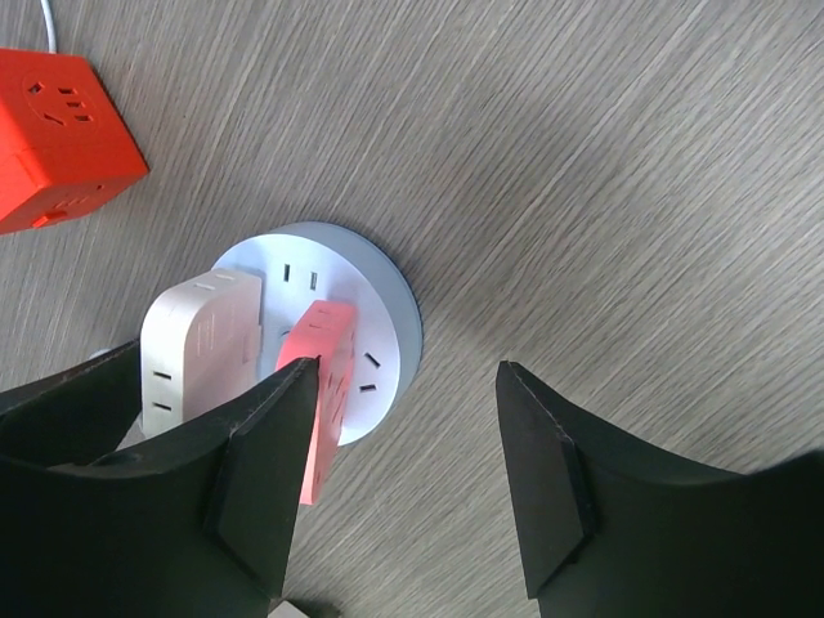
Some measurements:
Question: Does the white adapter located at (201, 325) fall inside the left half of the frame?
Answer: yes

Question: If the white adapter were slid straight up to the top edge of the photo, would it still be in the left half?
Answer: yes

